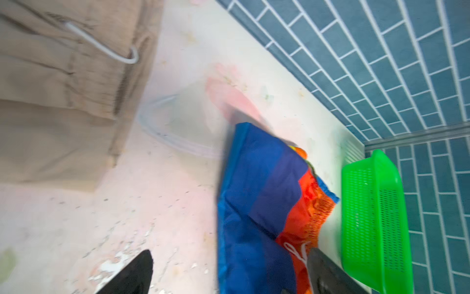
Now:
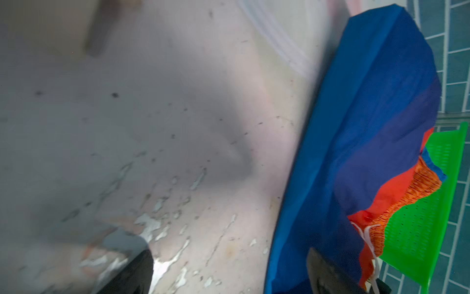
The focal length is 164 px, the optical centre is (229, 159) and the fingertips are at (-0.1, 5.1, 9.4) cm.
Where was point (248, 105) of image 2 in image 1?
[177, 185]
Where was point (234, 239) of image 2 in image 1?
[178, 264]
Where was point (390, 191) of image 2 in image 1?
[296, 216]
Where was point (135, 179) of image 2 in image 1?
[115, 234]
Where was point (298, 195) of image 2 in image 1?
[224, 229]
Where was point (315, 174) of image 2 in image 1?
[234, 214]
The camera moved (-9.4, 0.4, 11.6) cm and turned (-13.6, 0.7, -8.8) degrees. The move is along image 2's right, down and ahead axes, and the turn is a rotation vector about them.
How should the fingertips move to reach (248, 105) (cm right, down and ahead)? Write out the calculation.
In image 1: (177, 185)
Lens distortion: small
With the camera's turn undone = (177, 185) rotated by (13.6, -0.7, 8.8) degrees = (175, 138)
Disparity in x = 175 − 248 = -73 px
Pixels from centre = 175 − 229 = -54 px
Depth = (focal length × move right − pixels from centre × move ahead) / disparity = (164 × (-9.4) − (-54) × 11.6) / (-73) = (-1541.6 − (-626.4)) / (-73) = -915.2 / (-73) = 12.5 cm
Right of the camera ≈ 1.5 cm
Down from the camera ≈ -3.8 cm
Offset = (right, down, depth) − fingertips = (1.5, -3.8, 12.5) − (-0.1, 5.1, 9.4) = (1.6, -8.9, 3.1) cm
Between the fingers? no
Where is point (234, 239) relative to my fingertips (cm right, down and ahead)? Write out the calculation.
In image 1: (178, 264)
Lens distortion: small
With the camera's turn undone = (178, 264) rotated by (13.6, -0.7, 8.8) degrees = (170, 208)
Disparity in x = 170 − 234 = -64 px
Pixels from centre = 170 − 229 = -59 px
Depth = (focal length × move right − pixels from centre × move ahead) / disparity = (164 × (-9.4) − (-59) × 11.6) / (-64) = (-1541.6 − (-684.4)) / (-64) = -857.2 / (-64) = 13.4 cm
Right of the camera ≈ 0.4 cm
Down from the camera ≈ 6.1 cm
Offset = (right, down, depth) − fingertips = (0.4, 6.1, 13.4) − (-0.1, 5.1, 9.4) = (0.5, 1.0, 4.0) cm
Between the fingers? no
